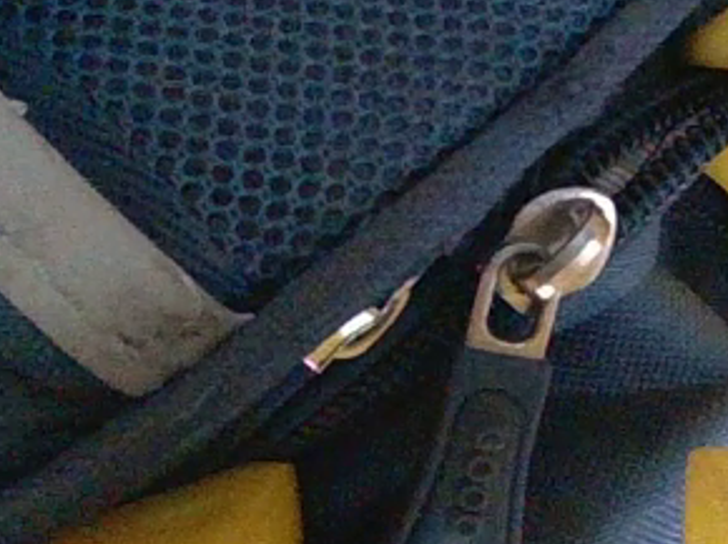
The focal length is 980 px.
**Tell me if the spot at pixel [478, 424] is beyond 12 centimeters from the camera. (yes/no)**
no

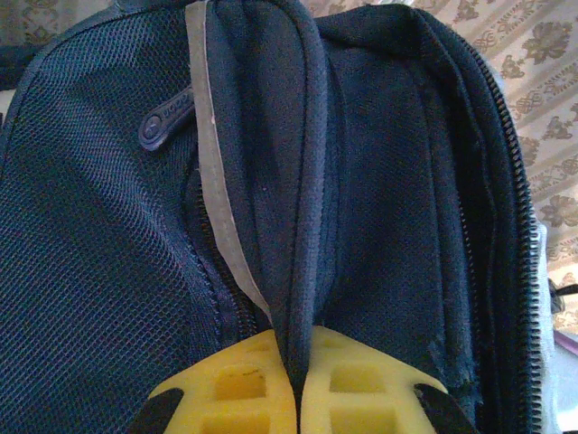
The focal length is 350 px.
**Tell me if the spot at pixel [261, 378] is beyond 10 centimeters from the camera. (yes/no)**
no

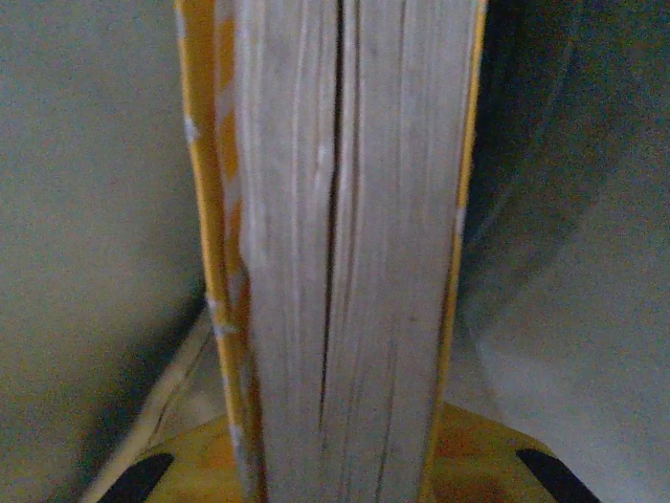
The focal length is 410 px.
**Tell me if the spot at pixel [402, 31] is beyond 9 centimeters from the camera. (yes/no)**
no

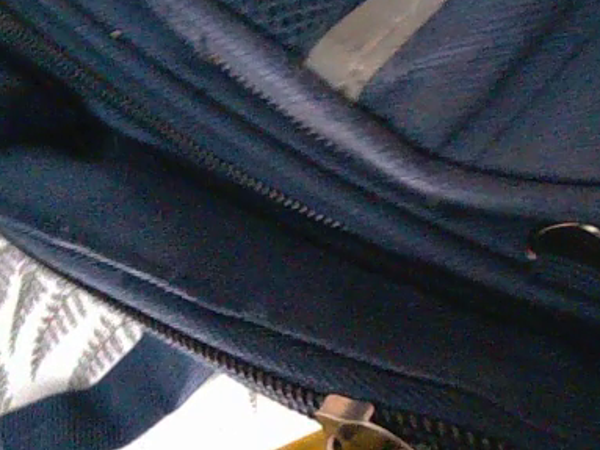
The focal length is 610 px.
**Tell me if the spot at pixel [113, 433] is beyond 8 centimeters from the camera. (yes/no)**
yes

